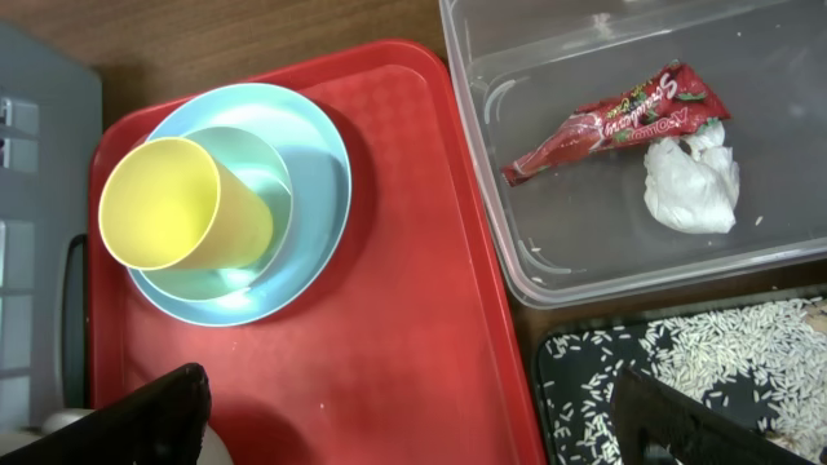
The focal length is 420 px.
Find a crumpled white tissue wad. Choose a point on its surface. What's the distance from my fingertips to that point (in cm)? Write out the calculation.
Where the fingertips would meet: at (408, 385), depth ≈ 9.5 cm
Crumpled white tissue wad: at (693, 181), depth ≈ 23.1 cm
Forward = object depth - fingertip depth = 23.1 - 9.5 = 13.6 cm
Right of the fingertips ≈ 15.8 cm
Down from the fingertips ≈ -6.2 cm
Distance = sqrt(forward^2 + right^2 + down^2) = sqrt(13.6^2 + 15.8^2 + (-6.2)^2) = 21.7 cm
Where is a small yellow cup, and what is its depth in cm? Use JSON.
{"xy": [181, 206], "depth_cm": 25.5}
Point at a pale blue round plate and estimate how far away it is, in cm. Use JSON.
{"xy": [322, 181], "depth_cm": 30.8}
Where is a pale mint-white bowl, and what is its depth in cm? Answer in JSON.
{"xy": [266, 163], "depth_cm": 30.6}
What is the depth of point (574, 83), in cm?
29.6
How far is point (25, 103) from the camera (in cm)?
30.0
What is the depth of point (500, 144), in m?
0.296
